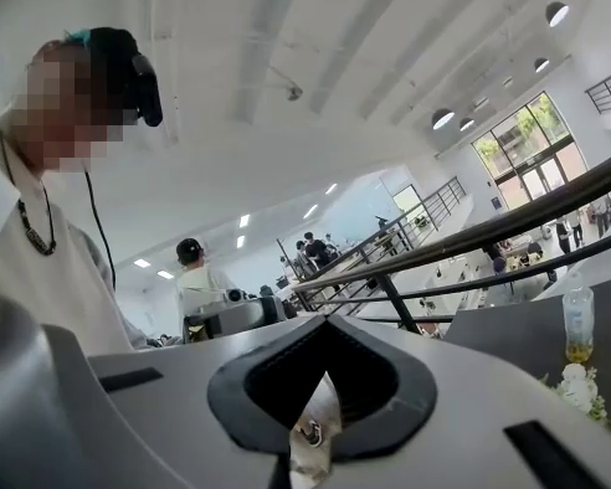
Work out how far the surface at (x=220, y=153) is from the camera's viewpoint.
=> about 2.28 meters
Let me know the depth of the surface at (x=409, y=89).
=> about 2.92 meters
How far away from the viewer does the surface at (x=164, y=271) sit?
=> about 4.88 meters
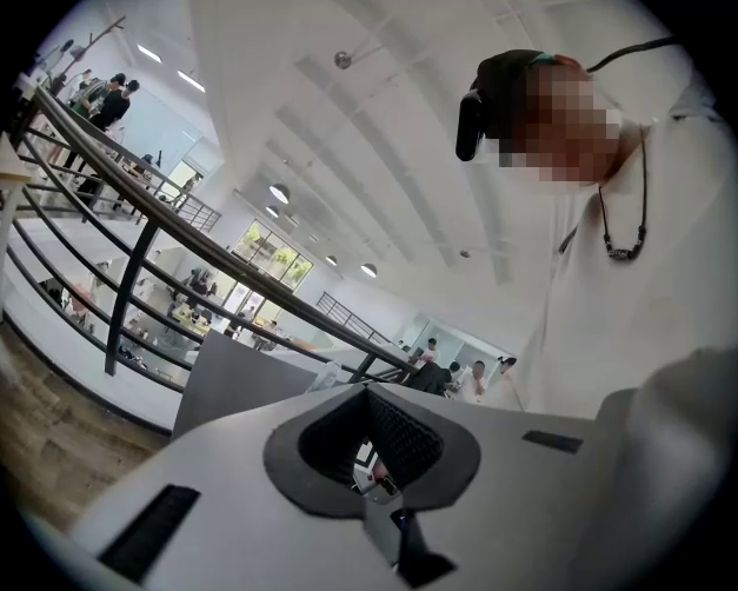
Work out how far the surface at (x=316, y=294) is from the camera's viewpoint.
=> about 7.58 meters
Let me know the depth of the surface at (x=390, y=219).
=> about 4.26 meters
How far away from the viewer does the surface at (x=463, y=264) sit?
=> about 3.98 meters
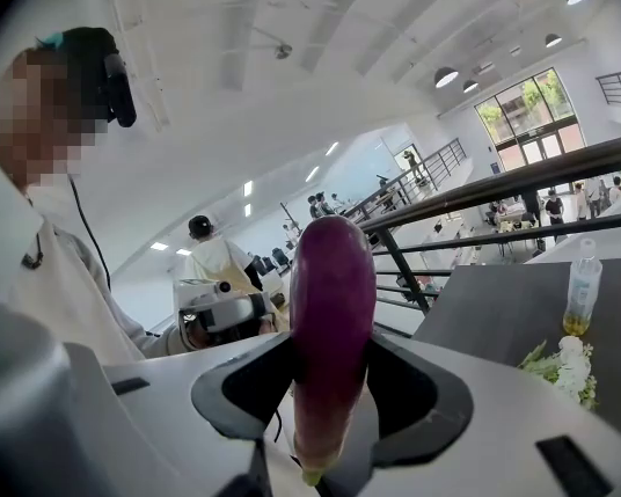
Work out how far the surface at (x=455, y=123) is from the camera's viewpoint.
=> about 3.67 meters
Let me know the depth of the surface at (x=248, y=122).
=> about 2.08 meters
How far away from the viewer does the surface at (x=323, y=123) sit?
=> about 2.57 meters
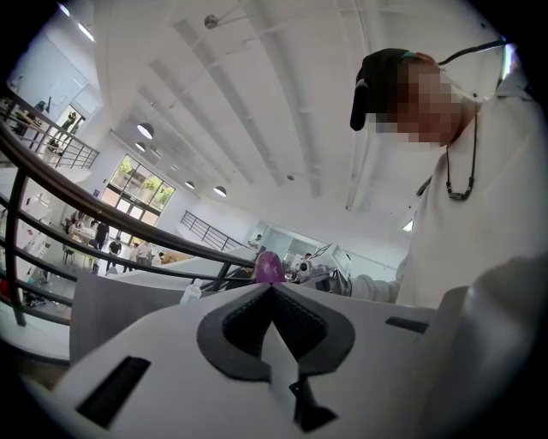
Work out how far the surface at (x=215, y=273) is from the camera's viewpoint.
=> about 2.47 meters
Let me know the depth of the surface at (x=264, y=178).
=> about 4.66 meters
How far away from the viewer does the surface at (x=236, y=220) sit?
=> about 5.12 meters
